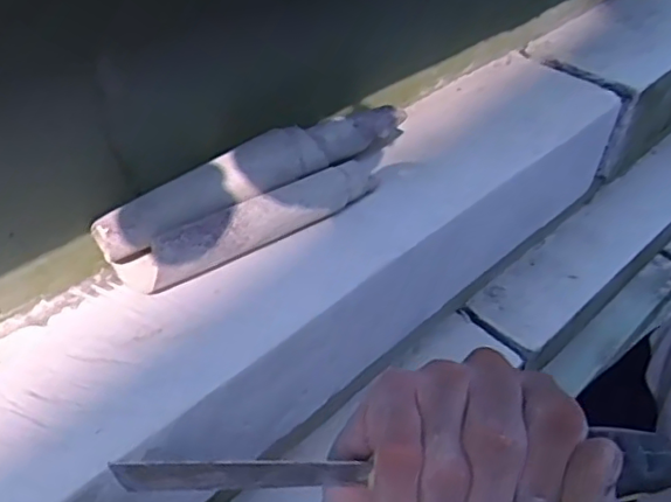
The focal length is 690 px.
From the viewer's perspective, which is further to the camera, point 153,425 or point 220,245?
point 220,245

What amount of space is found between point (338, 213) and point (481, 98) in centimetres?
15.3

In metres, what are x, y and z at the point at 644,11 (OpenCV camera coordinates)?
(0.244, -0.190, 0.544)

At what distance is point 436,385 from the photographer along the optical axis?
0.796 feet

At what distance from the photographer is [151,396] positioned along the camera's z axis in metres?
0.267

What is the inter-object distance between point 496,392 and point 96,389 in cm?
15.2

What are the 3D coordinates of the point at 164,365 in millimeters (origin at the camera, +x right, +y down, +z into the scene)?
(-69, 47, 279)

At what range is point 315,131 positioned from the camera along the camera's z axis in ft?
1.119

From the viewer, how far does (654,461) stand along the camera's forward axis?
234 millimetres

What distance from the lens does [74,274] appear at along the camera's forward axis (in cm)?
30.2

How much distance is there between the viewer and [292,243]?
0.339 meters

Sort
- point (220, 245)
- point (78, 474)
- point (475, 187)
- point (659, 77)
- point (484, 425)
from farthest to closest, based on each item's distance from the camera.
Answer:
point (659, 77) > point (475, 187) > point (220, 245) > point (78, 474) > point (484, 425)

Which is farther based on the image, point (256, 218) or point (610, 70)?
point (610, 70)

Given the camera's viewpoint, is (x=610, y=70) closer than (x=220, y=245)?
No

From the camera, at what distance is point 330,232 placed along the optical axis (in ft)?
1.129

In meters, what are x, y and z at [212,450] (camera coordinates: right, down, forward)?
(-0.052, 0.083, 0.288)

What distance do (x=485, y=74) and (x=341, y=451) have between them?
1.000ft

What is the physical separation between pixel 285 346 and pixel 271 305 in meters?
0.023

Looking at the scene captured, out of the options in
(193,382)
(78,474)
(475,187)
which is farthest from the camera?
(475,187)

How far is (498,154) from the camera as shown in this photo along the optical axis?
39.8cm

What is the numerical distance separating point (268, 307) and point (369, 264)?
2.10 inches

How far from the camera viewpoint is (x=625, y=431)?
0.245 m

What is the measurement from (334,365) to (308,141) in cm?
11.1
